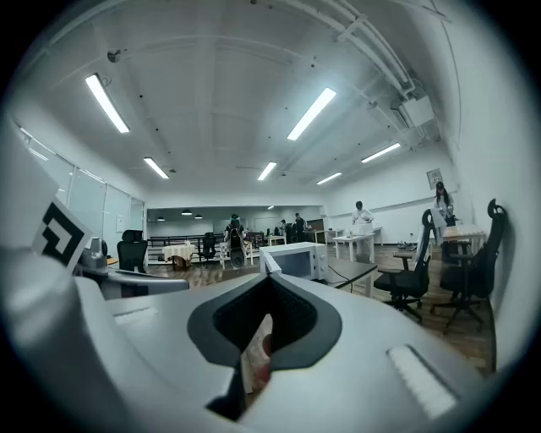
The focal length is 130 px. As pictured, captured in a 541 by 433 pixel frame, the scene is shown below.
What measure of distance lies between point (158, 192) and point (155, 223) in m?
1.900

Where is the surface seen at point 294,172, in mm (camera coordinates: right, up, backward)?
(1018, 1726, -5378)

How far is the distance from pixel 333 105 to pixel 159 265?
23.230 feet

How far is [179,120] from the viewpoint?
232.0 centimetres

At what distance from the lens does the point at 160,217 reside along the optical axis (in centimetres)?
489.6

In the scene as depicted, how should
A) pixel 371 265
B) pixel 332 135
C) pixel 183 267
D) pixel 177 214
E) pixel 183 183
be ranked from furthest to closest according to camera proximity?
pixel 177 214, pixel 183 183, pixel 183 267, pixel 332 135, pixel 371 265

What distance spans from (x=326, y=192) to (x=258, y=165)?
3.951 meters

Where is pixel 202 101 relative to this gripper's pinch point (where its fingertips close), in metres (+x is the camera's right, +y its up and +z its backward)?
(-1.442, 2.408, -1.884)

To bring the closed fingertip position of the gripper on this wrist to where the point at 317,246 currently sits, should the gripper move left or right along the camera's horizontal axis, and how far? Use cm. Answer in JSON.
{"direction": "right", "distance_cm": 33.1}

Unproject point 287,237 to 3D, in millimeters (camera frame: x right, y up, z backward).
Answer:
(797, -1179, -6020)

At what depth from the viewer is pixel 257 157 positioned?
14.235 ft

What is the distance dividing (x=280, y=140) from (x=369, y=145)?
2940 millimetres

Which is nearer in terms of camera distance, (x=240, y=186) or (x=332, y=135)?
(x=332, y=135)

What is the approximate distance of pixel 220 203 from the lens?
4.852 metres

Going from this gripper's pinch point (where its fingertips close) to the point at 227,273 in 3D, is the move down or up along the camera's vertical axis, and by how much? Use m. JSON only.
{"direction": "down", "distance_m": 0.552}

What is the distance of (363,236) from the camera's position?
2547 mm

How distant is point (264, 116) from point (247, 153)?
1.587m

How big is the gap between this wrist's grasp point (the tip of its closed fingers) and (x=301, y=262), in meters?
0.905

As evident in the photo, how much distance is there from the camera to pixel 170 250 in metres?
3.119

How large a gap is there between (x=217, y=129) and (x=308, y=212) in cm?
557.2

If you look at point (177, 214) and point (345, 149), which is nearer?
point (345, 149)

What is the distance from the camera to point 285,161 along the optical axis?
4.612m

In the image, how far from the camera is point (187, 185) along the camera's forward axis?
174.60 inches

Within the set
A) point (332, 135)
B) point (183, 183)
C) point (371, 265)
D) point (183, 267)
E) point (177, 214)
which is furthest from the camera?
point (177, 214)

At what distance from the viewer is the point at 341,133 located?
9.592 ft

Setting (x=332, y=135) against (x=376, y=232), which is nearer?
(x=332, y=135)

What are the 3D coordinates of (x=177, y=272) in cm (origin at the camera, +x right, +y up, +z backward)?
(-277.1, -179.0, -310.6)
